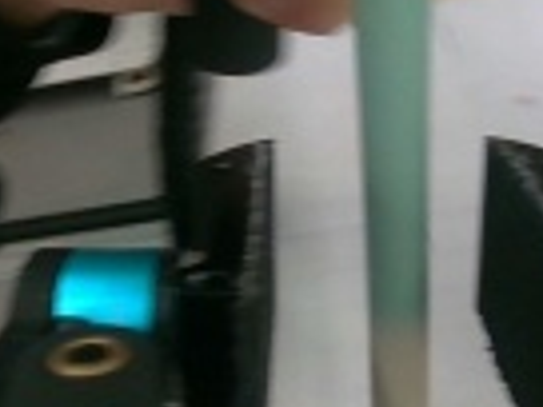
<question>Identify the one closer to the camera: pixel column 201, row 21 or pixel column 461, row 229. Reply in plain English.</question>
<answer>That's pixel column 201, row 21.</answer>
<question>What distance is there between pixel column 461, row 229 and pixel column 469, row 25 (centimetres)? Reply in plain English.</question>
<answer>It's about 18.0 centimetres.</answer>
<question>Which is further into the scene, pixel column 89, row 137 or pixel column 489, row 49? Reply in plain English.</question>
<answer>Pixel column 89, row 137 is further.</answer>
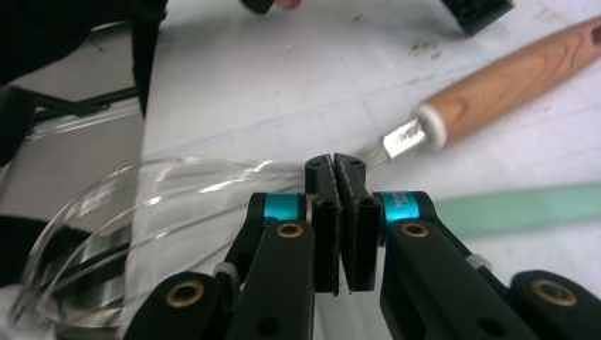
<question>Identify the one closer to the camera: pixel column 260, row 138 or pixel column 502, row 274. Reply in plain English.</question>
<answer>That's pixel column 502, row 274.</answer>
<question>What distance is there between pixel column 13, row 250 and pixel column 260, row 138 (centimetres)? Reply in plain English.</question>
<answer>It's about 27.3 centimetres.</answer>
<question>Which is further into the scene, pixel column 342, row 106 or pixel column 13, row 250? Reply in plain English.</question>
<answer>Pixel column 13, row 250 is further.</answer>
